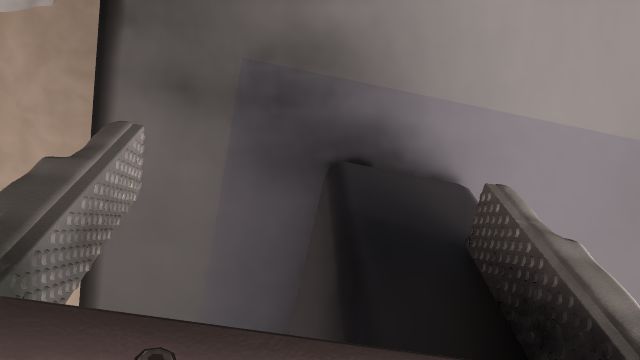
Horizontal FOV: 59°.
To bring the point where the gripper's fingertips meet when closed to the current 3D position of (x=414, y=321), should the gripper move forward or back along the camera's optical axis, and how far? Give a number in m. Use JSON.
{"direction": "back", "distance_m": 0.039}

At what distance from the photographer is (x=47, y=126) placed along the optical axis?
1.048m

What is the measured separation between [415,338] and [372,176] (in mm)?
111

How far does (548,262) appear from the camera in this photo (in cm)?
13.9

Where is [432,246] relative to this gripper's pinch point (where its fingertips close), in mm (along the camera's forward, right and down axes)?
(6, 40, 20)

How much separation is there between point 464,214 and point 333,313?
0.083m

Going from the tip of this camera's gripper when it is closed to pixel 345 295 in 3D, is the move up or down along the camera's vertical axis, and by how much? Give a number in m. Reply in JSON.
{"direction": "down", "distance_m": 0.030}

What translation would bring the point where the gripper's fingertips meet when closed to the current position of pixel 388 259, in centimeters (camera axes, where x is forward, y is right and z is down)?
(-1.0, 2.4, 2.2)

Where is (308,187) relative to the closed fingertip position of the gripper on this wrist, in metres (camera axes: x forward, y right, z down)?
(0.080, -0.003, 0.001)

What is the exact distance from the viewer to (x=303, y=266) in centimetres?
28.1

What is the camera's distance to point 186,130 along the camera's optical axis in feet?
0.831

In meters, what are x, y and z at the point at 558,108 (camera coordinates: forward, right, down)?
(0.255, 0.107, -0.032)

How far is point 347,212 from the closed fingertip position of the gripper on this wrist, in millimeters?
24

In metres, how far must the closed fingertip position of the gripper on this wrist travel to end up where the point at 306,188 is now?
0.080

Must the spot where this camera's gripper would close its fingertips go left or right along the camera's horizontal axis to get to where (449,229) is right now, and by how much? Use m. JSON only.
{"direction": "right", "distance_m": 0.050}

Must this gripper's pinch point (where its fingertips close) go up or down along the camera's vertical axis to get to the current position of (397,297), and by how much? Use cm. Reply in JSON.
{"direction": "down", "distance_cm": 3.0}

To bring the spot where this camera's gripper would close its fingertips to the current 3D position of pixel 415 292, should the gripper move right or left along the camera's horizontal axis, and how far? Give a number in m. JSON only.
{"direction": "right", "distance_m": 0.029}

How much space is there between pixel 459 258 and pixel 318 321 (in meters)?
0.052

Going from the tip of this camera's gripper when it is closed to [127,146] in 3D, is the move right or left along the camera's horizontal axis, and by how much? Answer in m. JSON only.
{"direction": "left", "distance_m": 0.052}

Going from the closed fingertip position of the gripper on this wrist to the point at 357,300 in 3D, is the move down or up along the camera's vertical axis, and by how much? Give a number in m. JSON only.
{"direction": "down", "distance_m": 0.030}
